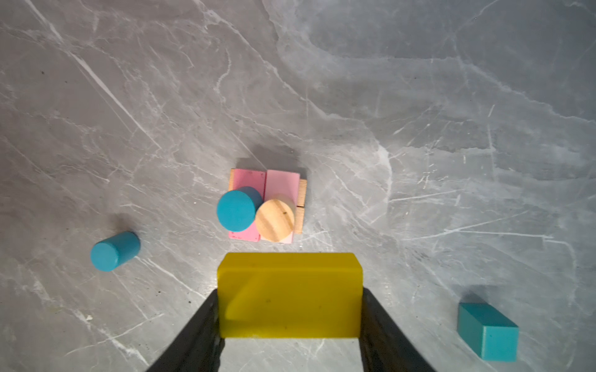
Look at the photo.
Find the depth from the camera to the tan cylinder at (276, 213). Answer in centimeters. about 15.5 cm
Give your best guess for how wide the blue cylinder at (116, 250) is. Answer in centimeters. about 2.7 cm
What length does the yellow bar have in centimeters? about 6.0 cm
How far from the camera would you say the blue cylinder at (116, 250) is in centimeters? about 20.2 cm
